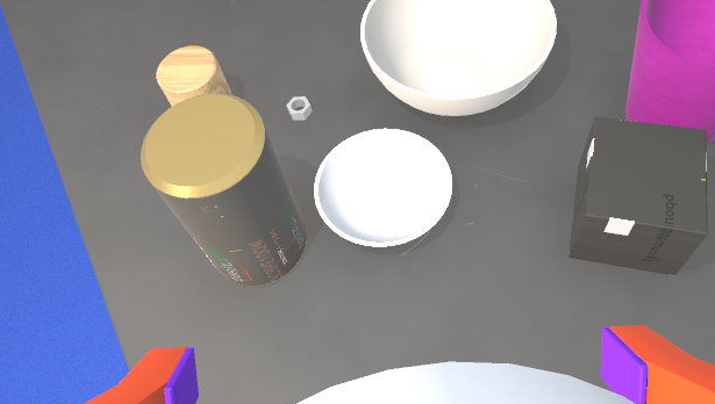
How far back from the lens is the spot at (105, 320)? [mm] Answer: 1255mm
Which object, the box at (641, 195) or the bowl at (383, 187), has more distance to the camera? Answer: The bowl
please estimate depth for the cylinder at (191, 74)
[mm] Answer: 424mm
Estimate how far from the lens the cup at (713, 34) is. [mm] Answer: 407mm
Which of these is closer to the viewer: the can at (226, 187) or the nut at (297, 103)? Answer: The can
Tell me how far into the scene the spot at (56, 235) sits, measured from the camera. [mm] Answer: 1374mm
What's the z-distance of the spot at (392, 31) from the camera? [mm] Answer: 472mm
